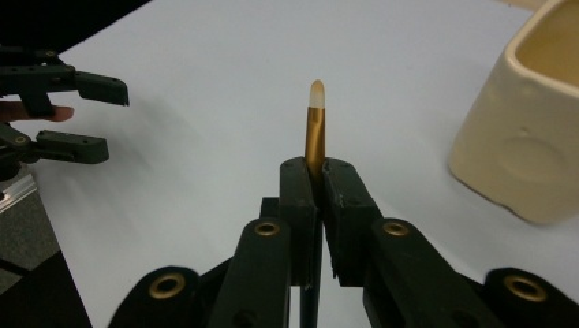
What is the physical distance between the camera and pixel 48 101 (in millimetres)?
254

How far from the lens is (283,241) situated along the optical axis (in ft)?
0.20

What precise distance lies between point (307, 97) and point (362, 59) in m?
0.08

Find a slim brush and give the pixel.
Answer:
(314, 129)

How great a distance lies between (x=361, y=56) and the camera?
1.053ft

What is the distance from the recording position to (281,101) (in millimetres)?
305

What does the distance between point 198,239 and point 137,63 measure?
0.27 meters

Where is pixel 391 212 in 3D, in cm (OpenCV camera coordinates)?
(7.7, 3.7, 22.4)

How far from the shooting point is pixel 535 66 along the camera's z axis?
7.66 inches

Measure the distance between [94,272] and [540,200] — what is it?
0.32 m

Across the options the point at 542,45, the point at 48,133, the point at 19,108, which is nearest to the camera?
the point at 542,45

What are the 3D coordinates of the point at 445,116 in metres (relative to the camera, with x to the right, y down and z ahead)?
(0.139, -0.041, 0.262)

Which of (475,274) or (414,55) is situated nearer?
(475,274)

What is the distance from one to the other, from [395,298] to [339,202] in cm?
2.6

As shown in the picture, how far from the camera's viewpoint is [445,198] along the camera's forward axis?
22.2cm

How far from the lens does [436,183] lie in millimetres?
230

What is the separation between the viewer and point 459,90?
274mm
